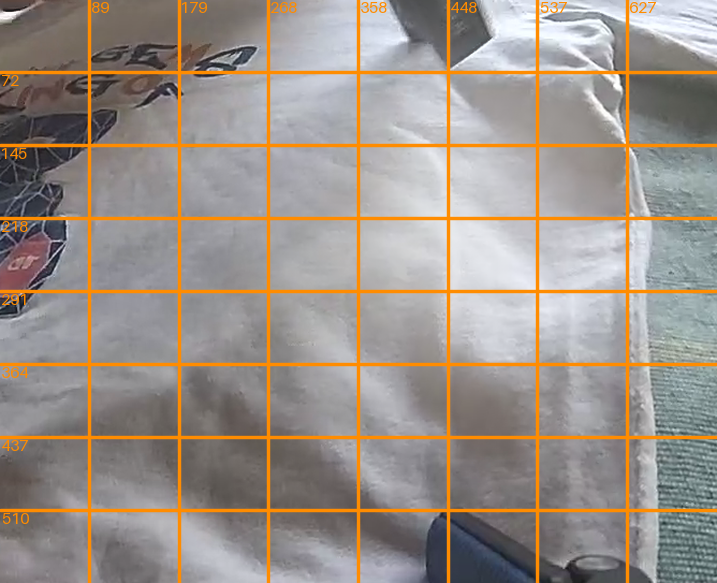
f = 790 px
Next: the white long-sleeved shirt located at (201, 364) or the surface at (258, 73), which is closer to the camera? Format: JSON {"value": "white long-sleeved shirt located at (201, 364)"}
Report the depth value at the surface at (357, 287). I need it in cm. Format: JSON {"value_cm": 21.3}
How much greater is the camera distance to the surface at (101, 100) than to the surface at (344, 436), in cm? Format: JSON {"value_cm": 13.4}
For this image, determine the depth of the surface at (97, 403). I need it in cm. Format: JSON {"value_cm": 19.4}
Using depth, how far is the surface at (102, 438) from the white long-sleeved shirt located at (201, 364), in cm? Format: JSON {"value_cm": 3.1}
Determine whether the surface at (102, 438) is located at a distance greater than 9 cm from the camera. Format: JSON {"value": true}
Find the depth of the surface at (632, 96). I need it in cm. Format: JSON {"value_cm": 27.2}
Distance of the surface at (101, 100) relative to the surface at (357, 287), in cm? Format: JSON {"value_cm": 16.8}
